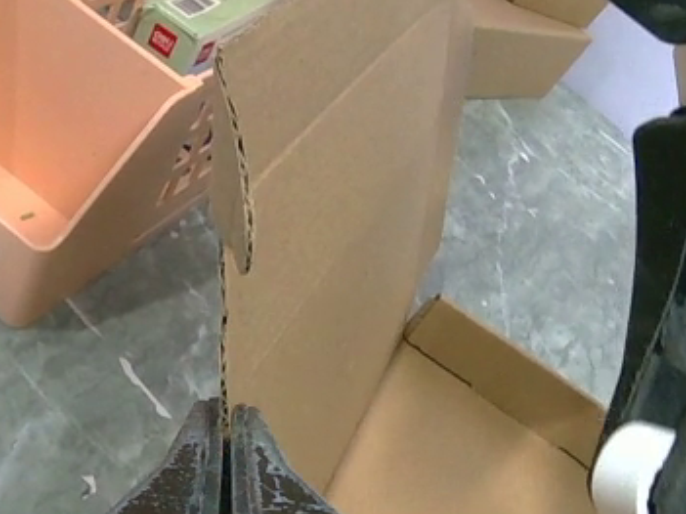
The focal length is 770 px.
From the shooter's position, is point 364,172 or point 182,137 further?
point 182,137

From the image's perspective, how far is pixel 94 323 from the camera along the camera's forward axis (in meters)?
0.286

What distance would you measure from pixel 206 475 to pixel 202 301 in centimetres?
22.5

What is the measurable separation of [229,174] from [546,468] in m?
0.285

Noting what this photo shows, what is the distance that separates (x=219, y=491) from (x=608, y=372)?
38.2 centimetres

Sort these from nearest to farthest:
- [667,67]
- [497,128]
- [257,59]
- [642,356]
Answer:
1. [257,59]
2. [642,356]
3. [497,128]
4. [667,67]

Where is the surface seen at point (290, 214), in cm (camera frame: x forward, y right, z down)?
(16.5, -1.2, -0.9)

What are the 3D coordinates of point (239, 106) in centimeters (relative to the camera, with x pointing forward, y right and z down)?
(12.7, -1.7, -2.5)

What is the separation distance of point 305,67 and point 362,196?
70 mm

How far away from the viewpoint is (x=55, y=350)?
0.268 meters

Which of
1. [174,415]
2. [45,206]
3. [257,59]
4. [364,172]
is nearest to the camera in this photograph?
[257,59]

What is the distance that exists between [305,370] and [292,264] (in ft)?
0.139

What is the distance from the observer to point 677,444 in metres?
0.224

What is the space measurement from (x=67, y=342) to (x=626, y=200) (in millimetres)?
492

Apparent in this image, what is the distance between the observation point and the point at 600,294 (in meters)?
0.506

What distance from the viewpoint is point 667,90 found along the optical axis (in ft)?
2.512

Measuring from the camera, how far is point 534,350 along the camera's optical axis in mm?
425

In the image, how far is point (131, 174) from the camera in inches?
10.57

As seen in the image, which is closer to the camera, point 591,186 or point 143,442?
point 143,442

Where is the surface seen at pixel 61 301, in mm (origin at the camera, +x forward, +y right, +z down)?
(285, -109, 17)

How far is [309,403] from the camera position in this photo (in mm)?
220

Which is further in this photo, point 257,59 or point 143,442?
point 143,442

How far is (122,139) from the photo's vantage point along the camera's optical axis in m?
0.286
